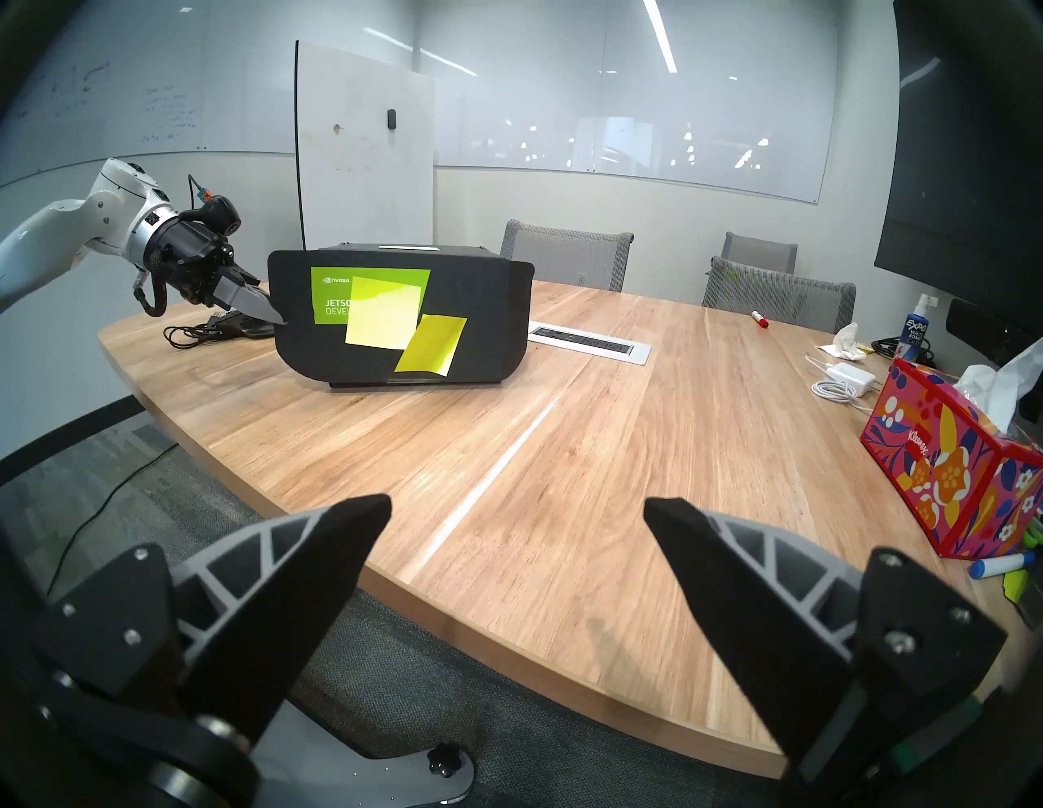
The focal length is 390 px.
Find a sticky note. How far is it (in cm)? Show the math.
Pixel: (429, 352)
Edge pixels: (421, 371), (441, 315)
Size in the image = √((441 - 421)² + (371 - 315)²) = 59 px
Real size ≈ 7.1 cm
Distance from the camera = focal length · real size / size in the image = 390 · 7.1 / 59 = 46.9 cm
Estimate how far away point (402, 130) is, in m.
2.533
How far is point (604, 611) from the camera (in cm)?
24.1
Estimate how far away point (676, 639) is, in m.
0.223
